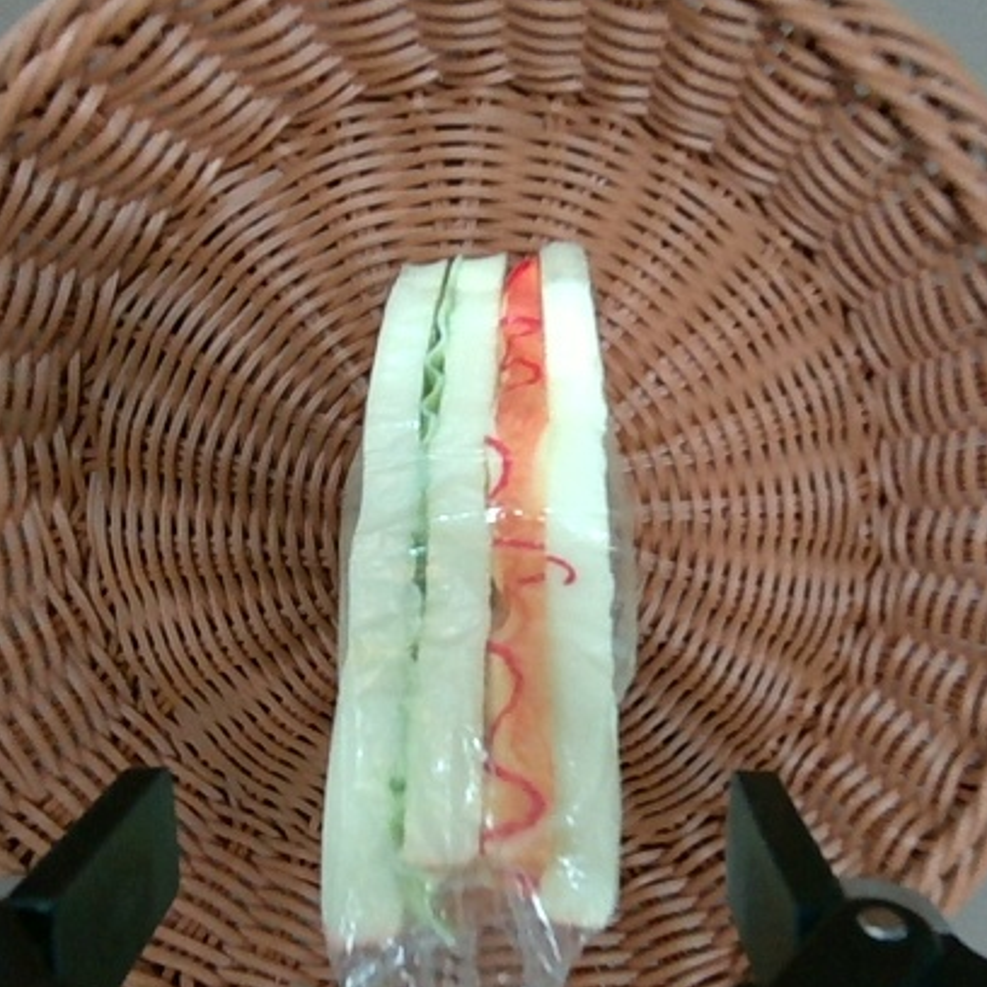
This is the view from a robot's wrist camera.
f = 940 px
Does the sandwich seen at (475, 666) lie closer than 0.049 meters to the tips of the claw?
yes
